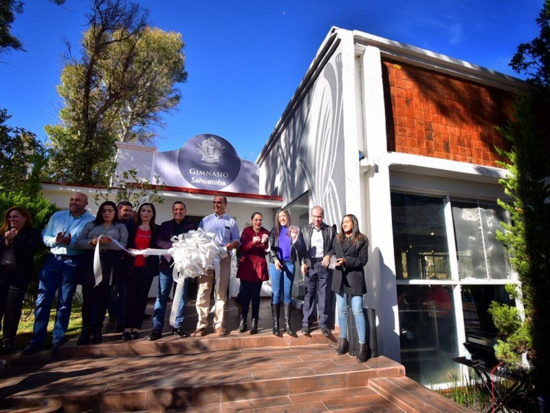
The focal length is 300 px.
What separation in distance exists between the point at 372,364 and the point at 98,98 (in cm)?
1675

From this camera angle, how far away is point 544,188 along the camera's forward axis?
4.04 metres

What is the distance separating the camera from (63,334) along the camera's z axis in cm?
345

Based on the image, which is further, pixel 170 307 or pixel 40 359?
pixel 170 307

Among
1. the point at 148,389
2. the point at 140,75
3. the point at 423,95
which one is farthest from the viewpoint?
the point at 140,75

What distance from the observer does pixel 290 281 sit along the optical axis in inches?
172

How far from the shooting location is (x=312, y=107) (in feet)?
21.4

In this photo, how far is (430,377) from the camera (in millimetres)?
4531

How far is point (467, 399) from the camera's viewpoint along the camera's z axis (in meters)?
4.08

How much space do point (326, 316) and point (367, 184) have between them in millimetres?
2125

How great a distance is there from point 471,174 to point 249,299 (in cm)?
422

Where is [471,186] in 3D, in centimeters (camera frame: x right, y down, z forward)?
(356, -36, 537)

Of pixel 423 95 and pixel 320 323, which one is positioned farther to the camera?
pixel 423 95

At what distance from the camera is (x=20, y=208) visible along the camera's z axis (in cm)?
374

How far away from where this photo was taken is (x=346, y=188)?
15.0 feet

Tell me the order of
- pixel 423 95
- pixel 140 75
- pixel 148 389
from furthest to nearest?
pixel 140 75 > pixel 423 95 > pixel 148 389

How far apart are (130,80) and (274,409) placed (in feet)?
54.5

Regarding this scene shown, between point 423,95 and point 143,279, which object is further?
point 423,95

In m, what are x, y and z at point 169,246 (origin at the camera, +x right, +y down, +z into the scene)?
(-1.40, 0.53, 3.94)

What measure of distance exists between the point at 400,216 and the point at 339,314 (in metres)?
1.99

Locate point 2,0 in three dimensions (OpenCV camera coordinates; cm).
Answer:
(-847, -640, 921)

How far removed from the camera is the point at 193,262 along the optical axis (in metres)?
3.75

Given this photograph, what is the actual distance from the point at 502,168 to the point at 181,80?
19.3 m
